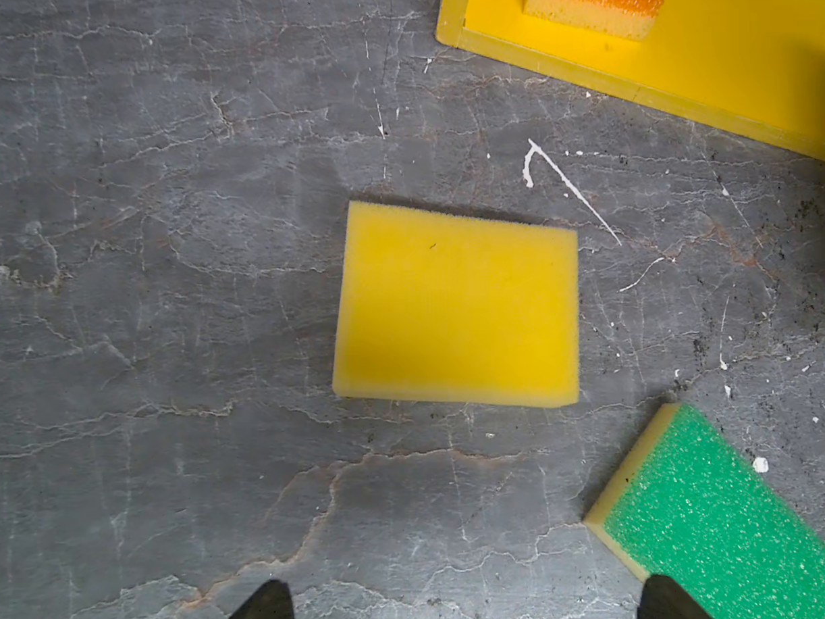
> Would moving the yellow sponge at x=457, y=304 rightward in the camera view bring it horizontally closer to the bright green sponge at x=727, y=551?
yes
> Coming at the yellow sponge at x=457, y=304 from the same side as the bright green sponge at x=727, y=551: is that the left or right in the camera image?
right
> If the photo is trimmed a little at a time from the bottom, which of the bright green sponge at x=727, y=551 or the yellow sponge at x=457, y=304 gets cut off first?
the bright green sponge
